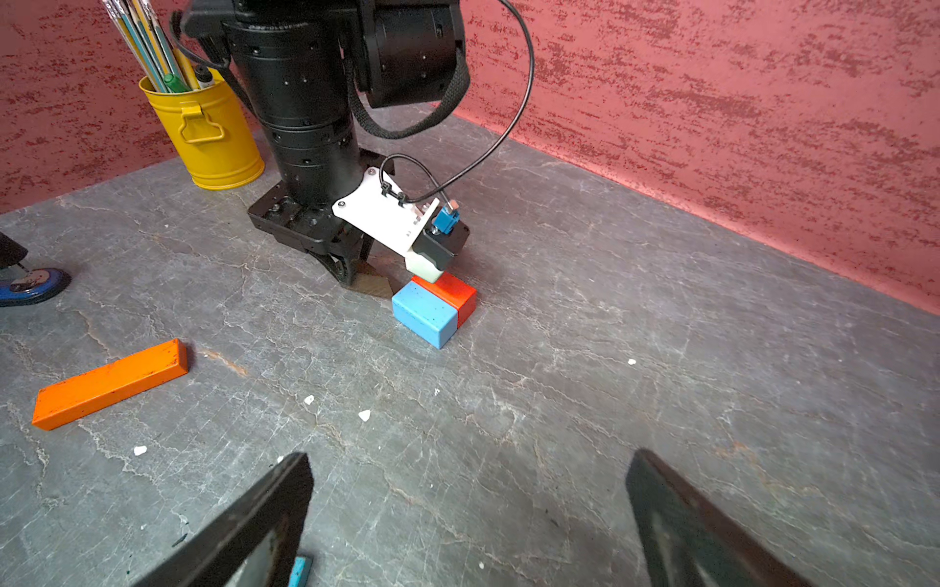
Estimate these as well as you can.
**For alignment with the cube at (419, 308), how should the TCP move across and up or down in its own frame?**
43 millimetres left, 62 millimetres down.

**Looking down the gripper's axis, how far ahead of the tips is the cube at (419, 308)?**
196 millimetres.

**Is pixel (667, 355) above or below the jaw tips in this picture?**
Above.

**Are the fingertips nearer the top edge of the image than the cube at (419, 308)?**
No.

